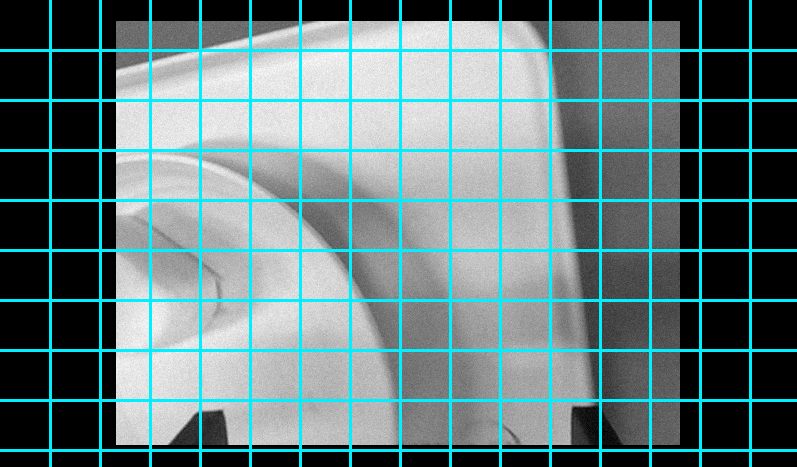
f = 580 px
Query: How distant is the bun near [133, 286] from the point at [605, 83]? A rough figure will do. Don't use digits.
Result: nineteen centimetres
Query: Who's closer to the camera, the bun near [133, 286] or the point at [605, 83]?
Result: the point at [605, 83]
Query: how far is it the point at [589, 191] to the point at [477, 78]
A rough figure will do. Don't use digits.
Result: six centimetres
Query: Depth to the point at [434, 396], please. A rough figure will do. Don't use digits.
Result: twenty-three centimetres
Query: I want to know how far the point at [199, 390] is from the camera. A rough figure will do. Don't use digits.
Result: twenty-eight centimetres
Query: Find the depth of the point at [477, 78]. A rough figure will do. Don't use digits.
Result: twenty-one centimetres
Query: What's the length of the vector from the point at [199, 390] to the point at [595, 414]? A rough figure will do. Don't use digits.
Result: twenty centimetres
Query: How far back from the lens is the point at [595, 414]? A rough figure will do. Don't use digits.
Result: fourteen centimetres
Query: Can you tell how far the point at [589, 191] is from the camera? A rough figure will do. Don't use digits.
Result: twenty centimetres
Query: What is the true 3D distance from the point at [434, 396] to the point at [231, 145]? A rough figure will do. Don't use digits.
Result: thirteen centimetres
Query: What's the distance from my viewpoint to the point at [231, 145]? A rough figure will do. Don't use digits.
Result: twenty-five centimetres
